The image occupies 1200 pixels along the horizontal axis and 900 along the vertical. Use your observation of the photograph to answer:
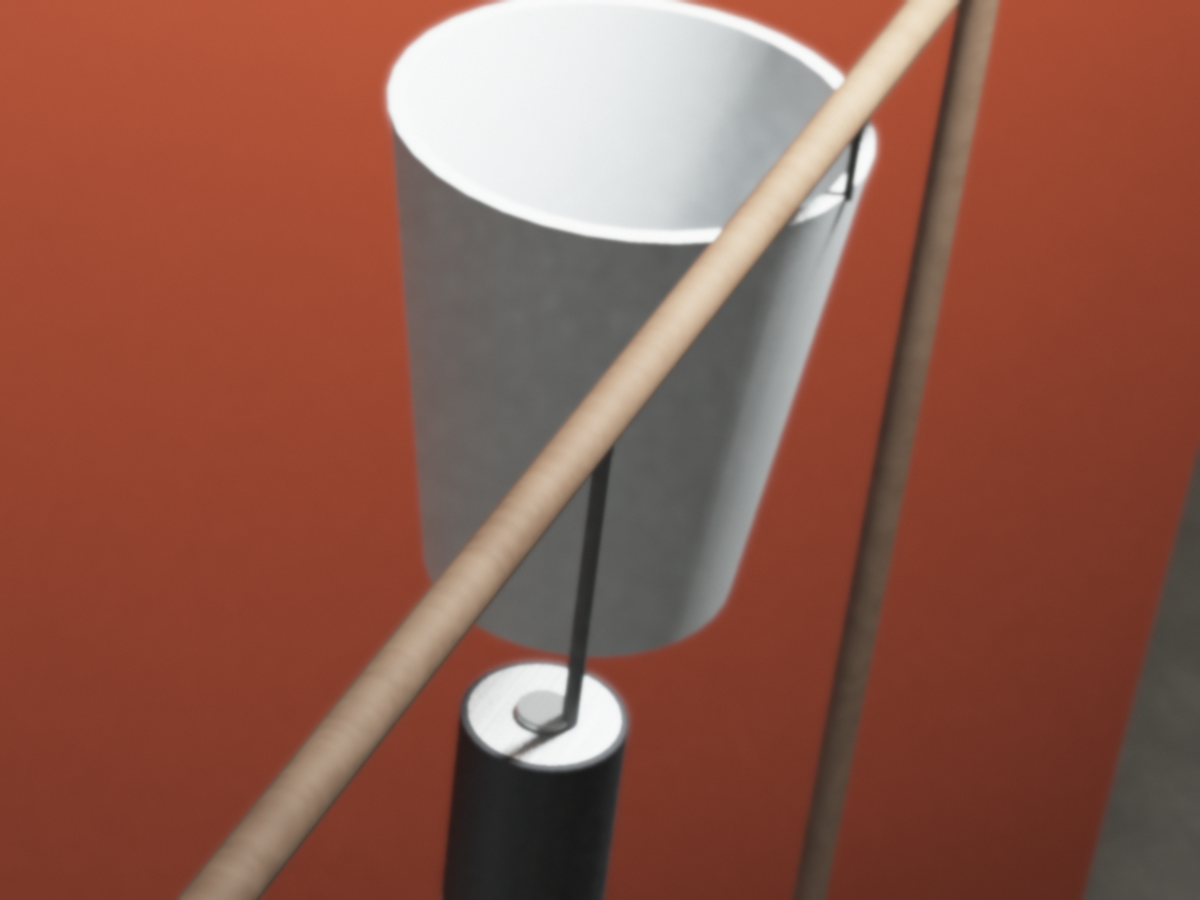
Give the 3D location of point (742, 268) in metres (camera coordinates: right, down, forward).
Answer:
(0.022, -0.028, 0.506)

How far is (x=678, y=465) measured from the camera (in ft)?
1.936

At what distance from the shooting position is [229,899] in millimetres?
381

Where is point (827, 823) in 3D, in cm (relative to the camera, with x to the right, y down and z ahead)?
(5.0, 8.3, 73.6)

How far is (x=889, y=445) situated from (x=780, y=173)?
0.160 metres

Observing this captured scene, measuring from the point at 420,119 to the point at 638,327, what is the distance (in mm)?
64

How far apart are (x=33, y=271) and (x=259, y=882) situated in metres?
0.459

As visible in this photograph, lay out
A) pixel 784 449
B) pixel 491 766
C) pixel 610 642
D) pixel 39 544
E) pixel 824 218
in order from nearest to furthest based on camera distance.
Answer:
pixel 491 766, pixel 824 218, pixel 610 642, pixel 39 544, pixel 784 449

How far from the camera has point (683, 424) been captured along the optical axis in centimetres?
58.3

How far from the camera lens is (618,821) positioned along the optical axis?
3.363ft

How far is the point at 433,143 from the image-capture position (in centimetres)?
60.7

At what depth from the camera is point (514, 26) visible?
614 mm

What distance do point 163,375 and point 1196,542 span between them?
5.207ft

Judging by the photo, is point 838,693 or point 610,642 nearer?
point 610,642

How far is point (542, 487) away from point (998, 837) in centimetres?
67.8

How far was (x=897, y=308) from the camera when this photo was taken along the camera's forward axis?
946 mm

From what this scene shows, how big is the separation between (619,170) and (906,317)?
68 mm

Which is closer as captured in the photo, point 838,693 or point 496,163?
point 496,163

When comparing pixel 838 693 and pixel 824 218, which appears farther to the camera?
pixel 838 693

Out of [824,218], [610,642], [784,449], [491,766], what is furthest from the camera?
[784,449]

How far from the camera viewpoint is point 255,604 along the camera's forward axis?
3.004ft

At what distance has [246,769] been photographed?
950 millimetres

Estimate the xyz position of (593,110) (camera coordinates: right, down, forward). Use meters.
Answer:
(-0.001, -0.064, 0.629)
